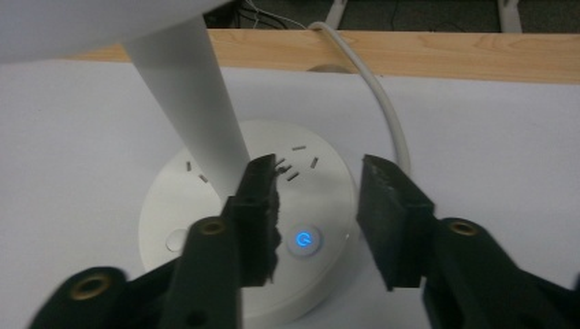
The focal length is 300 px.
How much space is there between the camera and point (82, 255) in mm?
182

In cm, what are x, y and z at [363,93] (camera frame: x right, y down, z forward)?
(5.8, -5.5, 23.4)

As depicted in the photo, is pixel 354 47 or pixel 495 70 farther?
pixel 354 47

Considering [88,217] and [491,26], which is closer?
[88,217]

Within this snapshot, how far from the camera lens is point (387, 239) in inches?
3.15

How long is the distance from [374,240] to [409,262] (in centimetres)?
1.6

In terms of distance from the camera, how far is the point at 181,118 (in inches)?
3.87

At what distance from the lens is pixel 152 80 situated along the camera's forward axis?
0.285ft

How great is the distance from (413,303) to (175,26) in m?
0.153

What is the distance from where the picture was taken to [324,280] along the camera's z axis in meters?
0.131

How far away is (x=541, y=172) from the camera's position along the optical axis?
0.176m

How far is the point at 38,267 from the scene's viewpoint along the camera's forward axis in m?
0.180

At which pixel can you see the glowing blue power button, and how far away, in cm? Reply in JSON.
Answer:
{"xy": [305, 240], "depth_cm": 13.8}

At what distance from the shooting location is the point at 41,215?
0.665ft

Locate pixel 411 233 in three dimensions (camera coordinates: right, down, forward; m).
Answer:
(0.030, 0.017, 0.072)

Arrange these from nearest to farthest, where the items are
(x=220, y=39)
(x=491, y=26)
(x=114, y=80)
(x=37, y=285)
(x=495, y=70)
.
(x=37, y=285), (x=495, y=70), (x=114, y=80), (x=220, y=39), (x=491, y=26)

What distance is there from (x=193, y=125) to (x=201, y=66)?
22mm

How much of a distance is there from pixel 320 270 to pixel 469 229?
0.075 m
